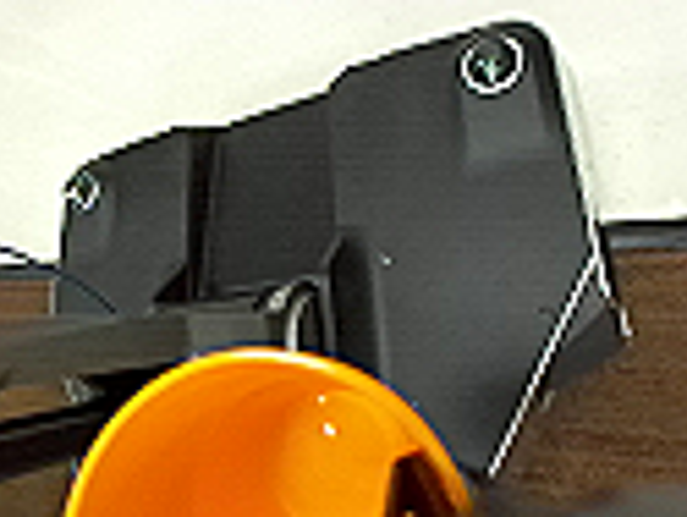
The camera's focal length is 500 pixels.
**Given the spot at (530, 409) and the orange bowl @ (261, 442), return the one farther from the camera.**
the spot at (530, 409)

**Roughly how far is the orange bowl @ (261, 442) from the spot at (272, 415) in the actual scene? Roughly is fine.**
about 0.01 meters

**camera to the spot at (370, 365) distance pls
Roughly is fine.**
about 0.43 meters

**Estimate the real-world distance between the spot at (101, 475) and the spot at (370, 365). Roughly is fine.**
about 0.31 meters

